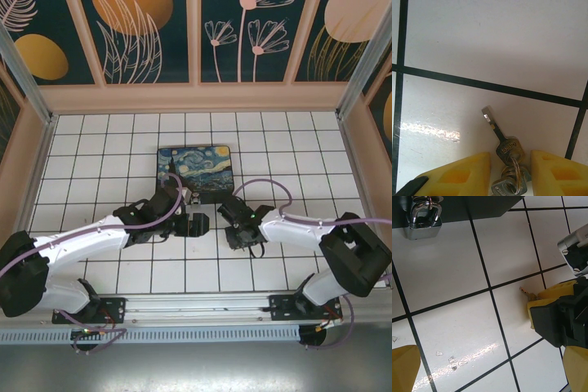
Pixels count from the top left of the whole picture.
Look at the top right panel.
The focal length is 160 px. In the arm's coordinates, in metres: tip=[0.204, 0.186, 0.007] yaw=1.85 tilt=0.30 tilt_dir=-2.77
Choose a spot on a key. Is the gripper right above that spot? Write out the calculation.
Key: pixel (505, 147)
Where the gripper would land: (509, 159)
Gap right in the image ~ -0.003 m
Gap up in the image ~ 0.008 m
Image right, in the arm's axes = (cos(yaw), sin(yaw)) = (cos(1.85), sin(1.85)) = (-0.276, 0.961)
Image up, in the arm's axes = (-sin(yaw), cos(yaw)) = (-0.961, -0.276)
Move = gap right * image right + gap up * image up = -0.003 * (-0.276, 0.961) + 0.008 * (-0.961, -0.276) = (-0.007, -0.005) m
Target = tip + move = (0.204, 0.186) + (-0.007, -0.005) = (0.197, 0.181) m
Length of the move = sqrt((-0.007)**2 + (-0.005)**2) = 0.009 m
Lined up (within 0.02 m)? 0.009 < 0.02, so yes
